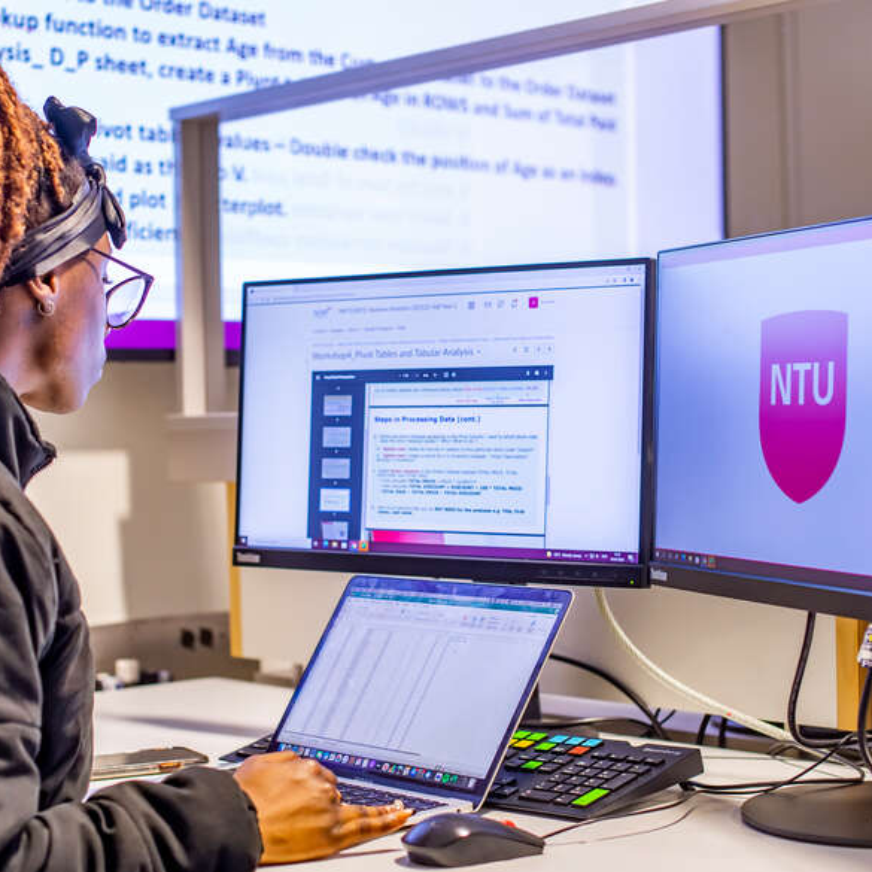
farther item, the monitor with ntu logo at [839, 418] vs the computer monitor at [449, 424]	computer monitor
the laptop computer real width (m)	0.28
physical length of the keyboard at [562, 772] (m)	0.43
